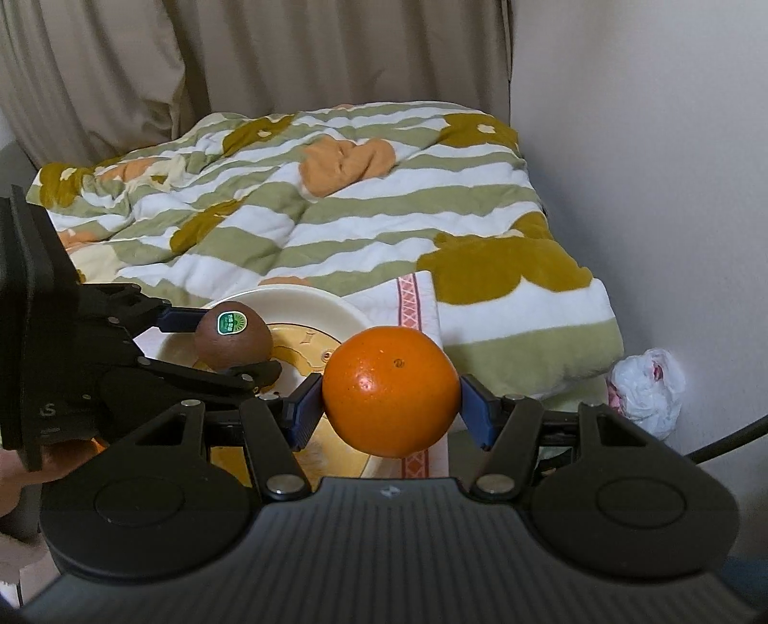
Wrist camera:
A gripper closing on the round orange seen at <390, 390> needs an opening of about 2.0 in.
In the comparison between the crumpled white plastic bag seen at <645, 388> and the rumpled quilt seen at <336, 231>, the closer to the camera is the crumpled white plastic bag.
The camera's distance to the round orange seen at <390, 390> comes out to 4.6 in.
